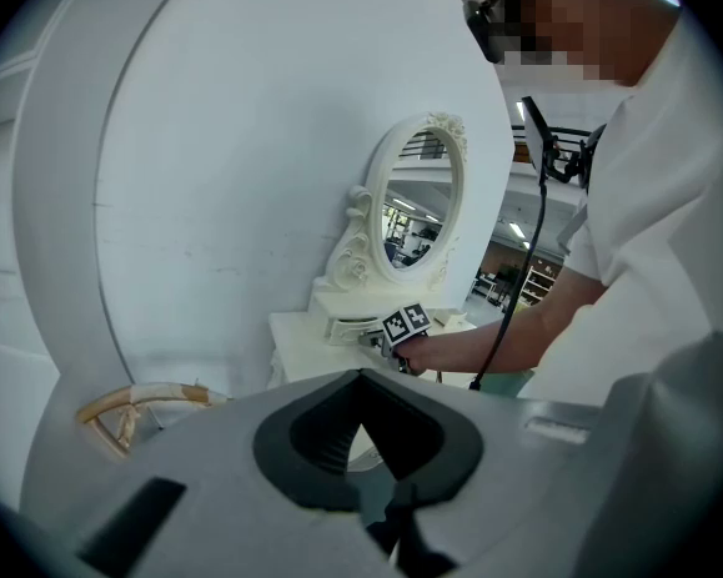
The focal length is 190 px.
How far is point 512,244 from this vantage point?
4.494 meters

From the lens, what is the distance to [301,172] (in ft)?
1.442

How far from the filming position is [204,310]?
446 millimetres

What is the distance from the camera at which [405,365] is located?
0.398 m

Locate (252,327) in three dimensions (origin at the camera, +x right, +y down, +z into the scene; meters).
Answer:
(-0.352, 0.128, 0.552)

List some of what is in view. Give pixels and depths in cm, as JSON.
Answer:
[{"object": "white curved wall panel", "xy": [260, 152], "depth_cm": 36.4}, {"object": "dressing table", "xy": [310, 346], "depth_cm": 49.1}]

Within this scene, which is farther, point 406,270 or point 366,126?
point 406,270

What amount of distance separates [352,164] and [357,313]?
0.453 metres

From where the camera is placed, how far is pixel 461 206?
2.862 ft

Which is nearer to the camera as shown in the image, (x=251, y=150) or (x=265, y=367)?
(x=251, y=150)

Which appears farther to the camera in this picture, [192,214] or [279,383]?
[279,383]

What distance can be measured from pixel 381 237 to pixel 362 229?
82mm

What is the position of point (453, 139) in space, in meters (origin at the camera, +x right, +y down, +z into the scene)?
(0.400, -0.634, 0.626)

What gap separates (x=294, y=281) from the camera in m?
0.568

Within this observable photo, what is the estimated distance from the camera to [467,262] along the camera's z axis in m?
1.256

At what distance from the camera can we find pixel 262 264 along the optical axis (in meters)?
0.493

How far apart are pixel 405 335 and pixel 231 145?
58.9 centimetres

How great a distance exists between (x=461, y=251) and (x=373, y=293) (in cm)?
75.1
